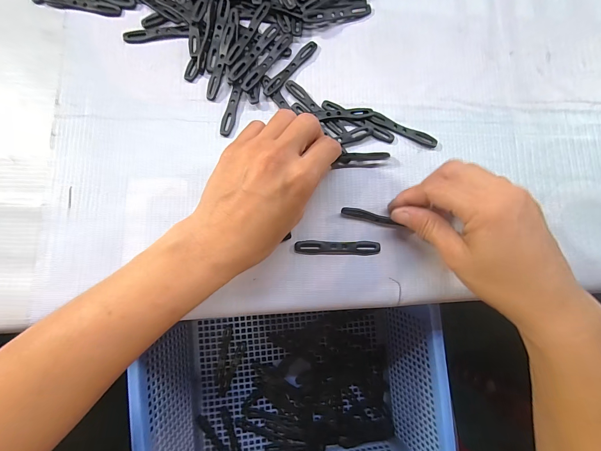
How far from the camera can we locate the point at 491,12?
28.2cm

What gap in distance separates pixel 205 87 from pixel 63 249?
0.571ft

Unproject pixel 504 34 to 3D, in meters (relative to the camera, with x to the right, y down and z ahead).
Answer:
(0.195, -0.182, 0.283)

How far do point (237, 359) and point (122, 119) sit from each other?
297 mm

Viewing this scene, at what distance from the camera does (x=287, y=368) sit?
38.1 cm

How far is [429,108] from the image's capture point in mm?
266

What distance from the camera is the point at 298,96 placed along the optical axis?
0.844 feet

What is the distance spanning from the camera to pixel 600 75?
28.4cm

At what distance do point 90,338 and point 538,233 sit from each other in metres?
0.264

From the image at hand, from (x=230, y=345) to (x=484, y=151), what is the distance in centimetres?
35.2

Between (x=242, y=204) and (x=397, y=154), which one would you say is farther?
(x=397, y=154)

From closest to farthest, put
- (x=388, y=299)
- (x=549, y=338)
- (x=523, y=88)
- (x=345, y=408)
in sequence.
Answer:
(x=549, y=338), (x=388, y=299), (x=523, y=88), (x=345, y=408)

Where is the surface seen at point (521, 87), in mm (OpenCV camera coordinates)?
(206, -128, 275)

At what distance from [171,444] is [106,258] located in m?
0.225

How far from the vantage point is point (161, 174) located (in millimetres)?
242

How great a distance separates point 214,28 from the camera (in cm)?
25.5

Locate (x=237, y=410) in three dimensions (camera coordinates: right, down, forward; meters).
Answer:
(-0.079, 0.233, 0.372)

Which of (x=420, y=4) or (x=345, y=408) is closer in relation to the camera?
(x=420, y=4)

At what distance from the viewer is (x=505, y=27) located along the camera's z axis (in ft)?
0.930

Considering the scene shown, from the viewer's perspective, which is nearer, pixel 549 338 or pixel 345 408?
pixel 549 338

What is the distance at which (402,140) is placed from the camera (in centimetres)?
26.0

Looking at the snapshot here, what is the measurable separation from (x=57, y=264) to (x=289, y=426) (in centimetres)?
32.1

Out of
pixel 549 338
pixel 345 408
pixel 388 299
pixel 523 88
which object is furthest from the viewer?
pixel 345 408
